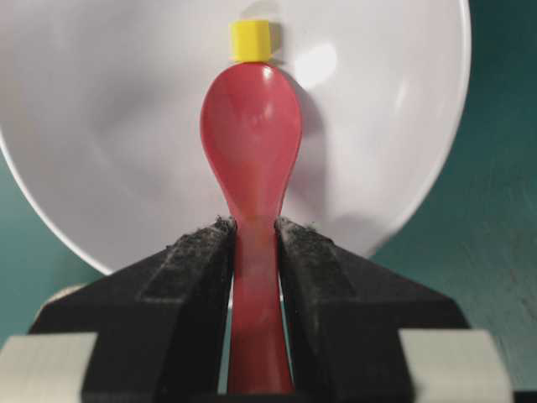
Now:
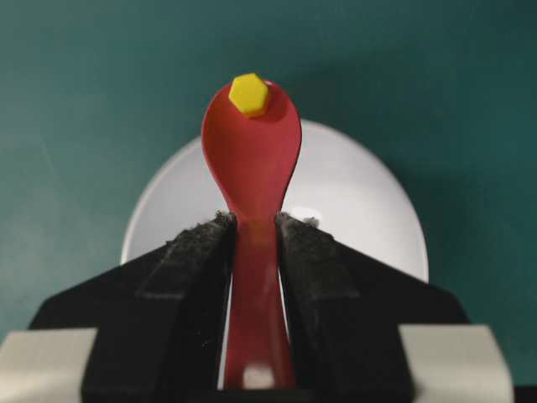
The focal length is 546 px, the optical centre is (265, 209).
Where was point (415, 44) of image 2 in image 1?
out of view
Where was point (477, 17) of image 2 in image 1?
out of view
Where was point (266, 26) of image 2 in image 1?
out of view
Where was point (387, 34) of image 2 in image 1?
out of view
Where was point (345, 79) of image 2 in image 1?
out of view
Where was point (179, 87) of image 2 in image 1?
out of view
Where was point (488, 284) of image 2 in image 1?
out of view
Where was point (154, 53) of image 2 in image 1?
out of view
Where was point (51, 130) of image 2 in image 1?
out of view
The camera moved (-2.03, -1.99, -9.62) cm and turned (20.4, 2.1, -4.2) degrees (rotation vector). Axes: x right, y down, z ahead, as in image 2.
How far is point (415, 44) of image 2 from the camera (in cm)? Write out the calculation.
In image 1: out of view, so can't triangulate
Depth by eye ≈ 34.1 cm
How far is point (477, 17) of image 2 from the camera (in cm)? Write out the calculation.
In image 1: out of view, so can't triangulate
Depth by eye ≈ 33.6 cm
